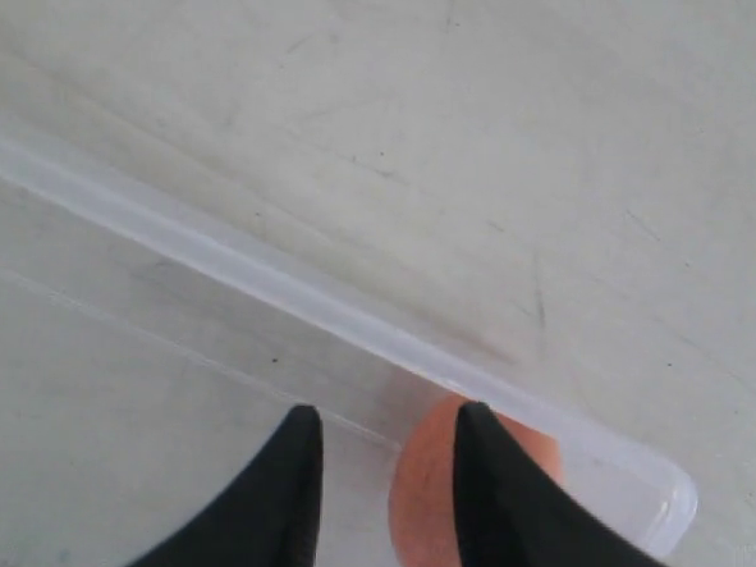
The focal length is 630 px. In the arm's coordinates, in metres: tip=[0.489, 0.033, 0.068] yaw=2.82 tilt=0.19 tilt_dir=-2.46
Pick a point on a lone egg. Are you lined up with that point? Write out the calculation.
Lone egg: pixel (422, 525)
Where the gripper would land: (364, 340)
Gap right in the image ≈ 0.012 m
Gap up in the image ≈ -0.037 m
Image right, in the arm's axes = (cos(yaw), sin(yaw)) = (cos(2.82), sin(2.82)) = (-0.949, 0.316)
Image up, in the arm's axes = (-sin(yaw), cos(yaw)) = (-0.316, -0.949)
Move = gap right × image right + gap up × image up = 0.012 × (-0.949, 0.316) + (-0.037) × (-0.316, -0.949) = (0.000, 0.039) m
Goal = tip + move = (0.489, 0.033) + (0.000, 0.039) = (0.489, 0.072) m
Distance to move = √(0.000² + 0.039²) = 0.039 m
Lined up (within 0.02 m)? 0.039 ≥ 0.02, so no
